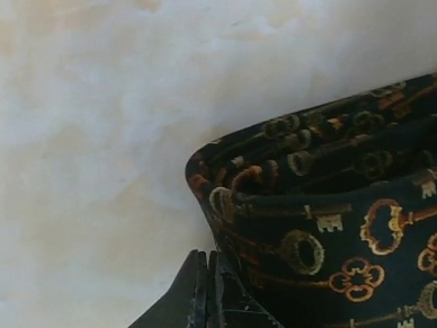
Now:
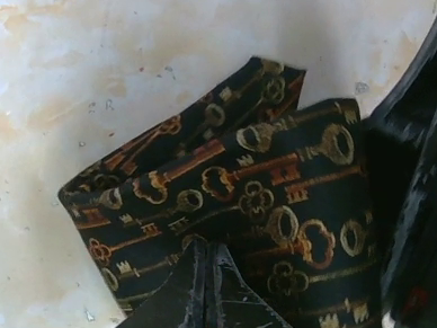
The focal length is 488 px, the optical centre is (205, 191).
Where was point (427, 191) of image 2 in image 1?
moved
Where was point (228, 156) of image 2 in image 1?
moved
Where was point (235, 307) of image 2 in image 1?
on the gripper
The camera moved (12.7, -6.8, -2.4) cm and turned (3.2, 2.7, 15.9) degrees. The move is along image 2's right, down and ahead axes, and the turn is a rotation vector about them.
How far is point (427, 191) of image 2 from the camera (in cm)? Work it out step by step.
Match in image 1: it moved, so can't triangulate
Depth by eye ≈ 11.8 cm
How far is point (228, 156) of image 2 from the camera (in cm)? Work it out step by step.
Match in image 1: it moved, so can't triangulate
Depth by eye ≈ 12.8 cm
